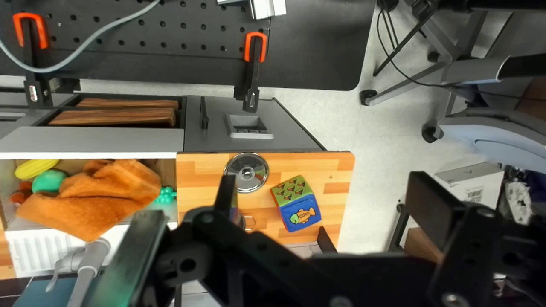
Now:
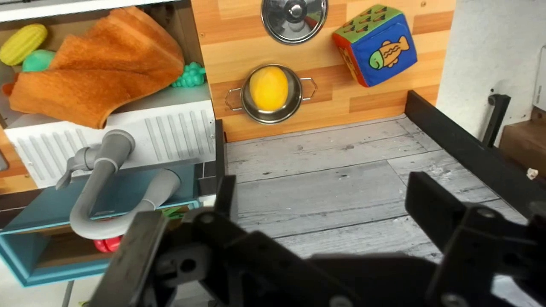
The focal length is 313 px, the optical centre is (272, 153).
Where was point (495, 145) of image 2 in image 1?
[401, 244]
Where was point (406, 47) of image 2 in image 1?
[313, 213]
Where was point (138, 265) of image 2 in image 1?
on the gripper
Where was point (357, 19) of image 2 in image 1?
[287, 185]
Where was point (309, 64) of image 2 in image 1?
[253, 205]
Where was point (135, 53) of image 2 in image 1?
[128, 188]
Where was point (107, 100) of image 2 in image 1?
[101, 224]
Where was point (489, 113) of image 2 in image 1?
[396, 218]
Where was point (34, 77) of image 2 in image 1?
[48, 202]
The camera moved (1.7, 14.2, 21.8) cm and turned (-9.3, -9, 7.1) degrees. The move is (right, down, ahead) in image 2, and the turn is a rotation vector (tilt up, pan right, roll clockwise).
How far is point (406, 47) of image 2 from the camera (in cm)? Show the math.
Match in image 1: (313, 213)
Lens distortion: small
Corrected for the turn = (313, 213) rotated by (9.3, 9, -7.1) degrees = (368, 154)
Parallax in y = 154 − 47 = 107 px
Pixels from centre = 154 − 153 = 1 px
Depth = (focal length × move down − pixels from centre × move ahead) / parallax = (313 × 14.2 − 1 × 21.8) / 107 = (4444.6 − 21.8) / 107 = 4422.8 / 107 = 41.3 cm
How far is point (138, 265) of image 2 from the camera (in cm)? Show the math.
Match in image 1: it moves with the camera, so can't triangulate
Depth by eye ≈ 8.6 cm
